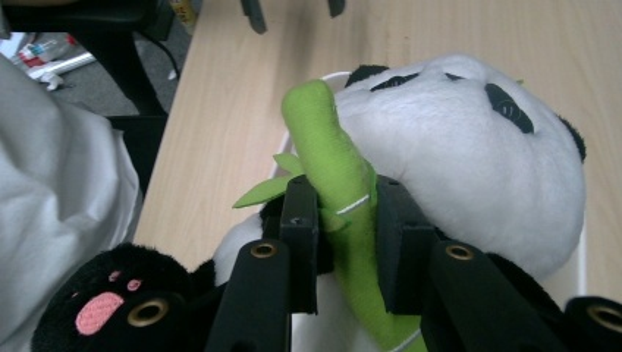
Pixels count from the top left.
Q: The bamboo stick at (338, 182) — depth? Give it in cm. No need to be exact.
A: It's about 9 cm away.
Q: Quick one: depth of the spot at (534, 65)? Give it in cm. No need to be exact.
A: Roughly 38 cm.
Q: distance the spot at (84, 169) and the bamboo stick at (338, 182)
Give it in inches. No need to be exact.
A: About 18 in.
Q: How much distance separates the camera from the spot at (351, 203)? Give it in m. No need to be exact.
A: I'd estimate 0.09 m.
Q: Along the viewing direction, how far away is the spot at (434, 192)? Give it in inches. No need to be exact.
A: I'd say 4 in.
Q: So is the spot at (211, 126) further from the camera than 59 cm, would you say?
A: No.
